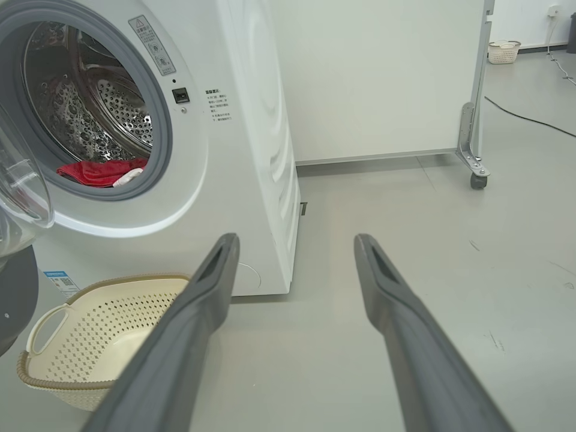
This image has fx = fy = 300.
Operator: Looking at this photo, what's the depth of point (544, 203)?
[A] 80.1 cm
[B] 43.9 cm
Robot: [A]
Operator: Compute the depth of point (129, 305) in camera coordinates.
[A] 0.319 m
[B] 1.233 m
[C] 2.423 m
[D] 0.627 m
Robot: [D]
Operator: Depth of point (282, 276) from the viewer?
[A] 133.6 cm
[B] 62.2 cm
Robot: [B]
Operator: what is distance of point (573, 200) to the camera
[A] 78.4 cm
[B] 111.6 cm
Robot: [A]
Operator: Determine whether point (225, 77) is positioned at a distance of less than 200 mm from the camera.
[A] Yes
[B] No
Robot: [B]
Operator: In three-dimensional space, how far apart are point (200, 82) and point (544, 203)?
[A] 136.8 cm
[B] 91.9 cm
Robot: [B]
